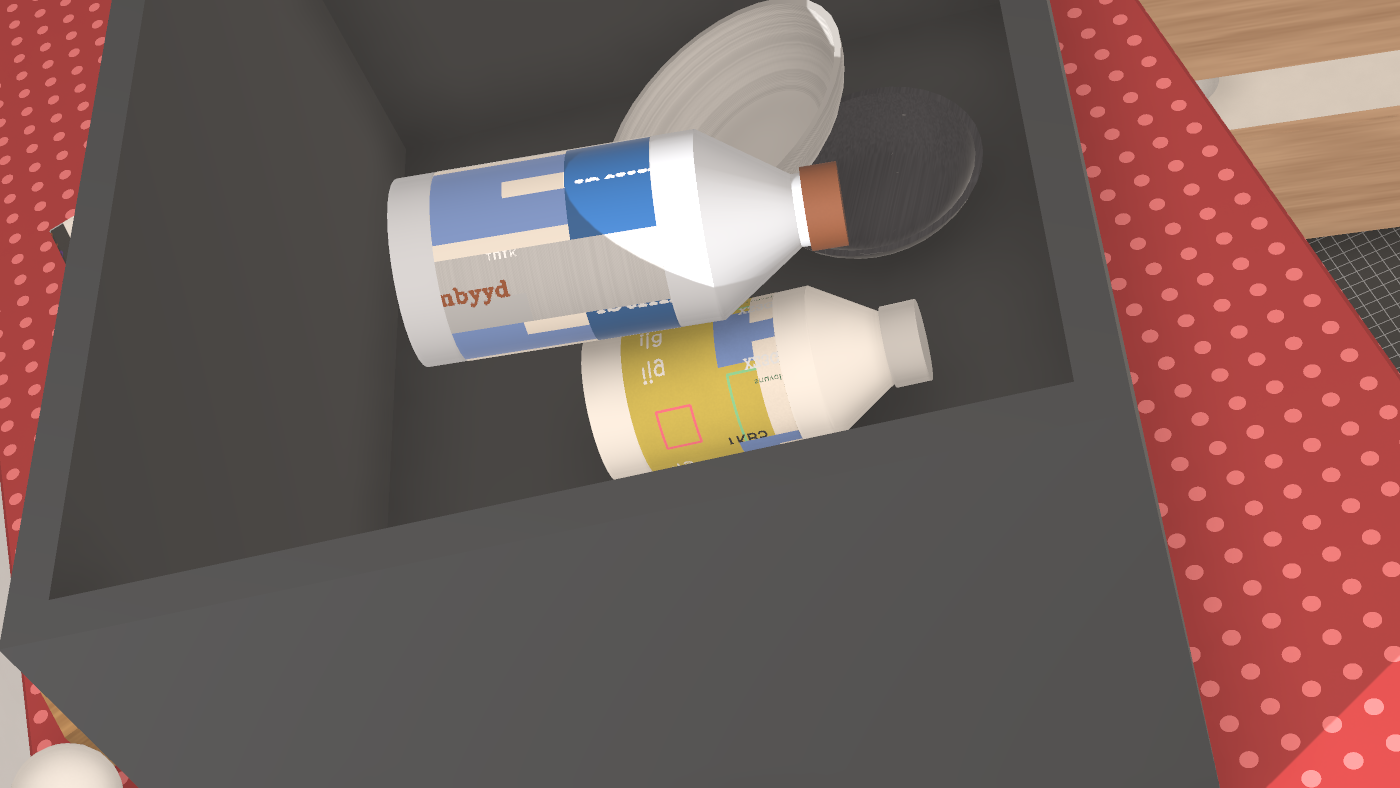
### I'd like to know the distance between the bottle at pixel <596, 242> and pixel <936, 397>. Report lengths in cm. No need to be exact.
approx. 15cm

### Check whether the bottle at pixel <596, 242> lies at a greater depth than the bowl at pixel <900, 167>. Yes or no?
no

### Tell me which of pixel <755, 476> and pixel <449, 365> is more distant from the lens.
pixel <449, 365>

### Figure out whether pixel <936, 397> or pixel <737, 736> is nearer the camera.
pixel <737, 736>

